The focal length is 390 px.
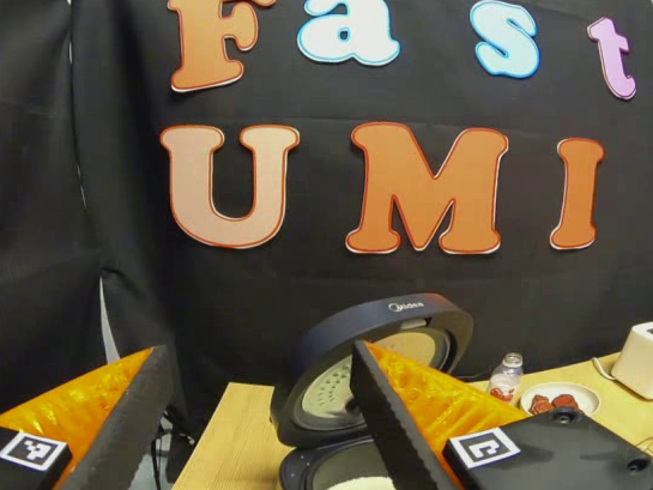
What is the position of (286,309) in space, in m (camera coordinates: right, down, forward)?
(-0.089, 0.176, 0.899)

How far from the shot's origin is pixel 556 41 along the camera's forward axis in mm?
748

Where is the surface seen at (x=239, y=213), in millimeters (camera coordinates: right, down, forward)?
(-197, -78, 846)

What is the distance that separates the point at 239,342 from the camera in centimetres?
94.3

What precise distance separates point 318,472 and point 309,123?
731mm

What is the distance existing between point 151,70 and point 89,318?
0.730 m

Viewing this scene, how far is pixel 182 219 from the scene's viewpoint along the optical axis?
86.3 cm

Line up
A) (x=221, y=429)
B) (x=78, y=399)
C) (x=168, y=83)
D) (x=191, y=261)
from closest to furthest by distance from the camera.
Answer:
(x=78, y=399) → (x=221, y=429) → (x=168, y=83) → (x=191, y=261)

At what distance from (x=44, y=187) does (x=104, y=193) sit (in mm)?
173

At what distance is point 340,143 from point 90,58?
2.284 ft

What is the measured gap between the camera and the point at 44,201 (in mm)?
667

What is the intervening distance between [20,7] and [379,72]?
2.831 feet

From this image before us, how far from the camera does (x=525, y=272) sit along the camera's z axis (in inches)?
34.33

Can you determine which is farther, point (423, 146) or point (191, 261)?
point (191, 261)

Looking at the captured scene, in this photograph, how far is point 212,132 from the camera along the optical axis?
0.795 m

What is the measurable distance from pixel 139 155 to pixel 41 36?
44.2cm

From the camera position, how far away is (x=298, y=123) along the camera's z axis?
788mm

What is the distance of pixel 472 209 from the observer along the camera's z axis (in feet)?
2.734

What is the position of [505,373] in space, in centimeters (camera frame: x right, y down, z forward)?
(35.6, 29.2, 65.8)

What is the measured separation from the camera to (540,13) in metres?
0.733

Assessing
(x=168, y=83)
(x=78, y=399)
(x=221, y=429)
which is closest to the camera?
(x=78, y=399)

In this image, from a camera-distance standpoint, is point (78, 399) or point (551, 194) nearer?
point (78, 399)
